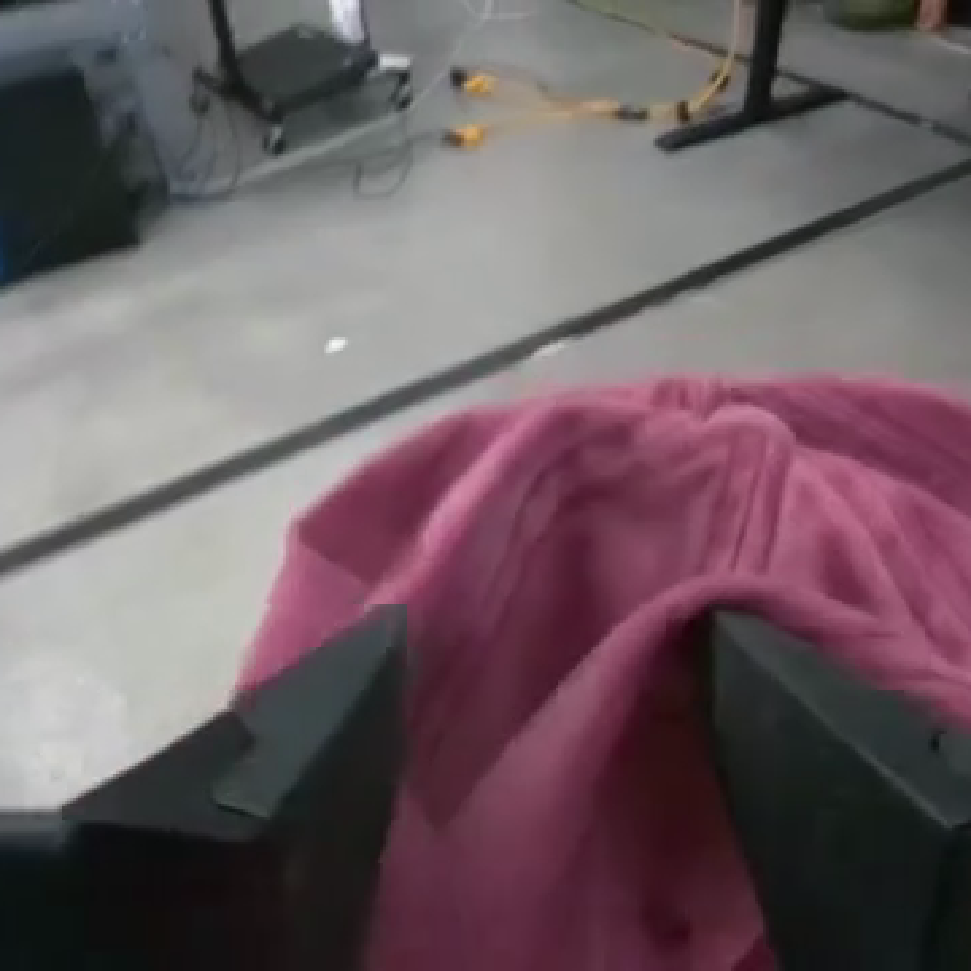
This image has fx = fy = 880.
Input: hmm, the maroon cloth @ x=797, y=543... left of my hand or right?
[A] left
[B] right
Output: [B]
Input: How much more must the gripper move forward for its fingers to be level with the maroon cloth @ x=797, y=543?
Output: 0.011 m.
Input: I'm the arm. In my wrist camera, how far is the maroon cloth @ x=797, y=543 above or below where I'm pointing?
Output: Up: 0.009 m.
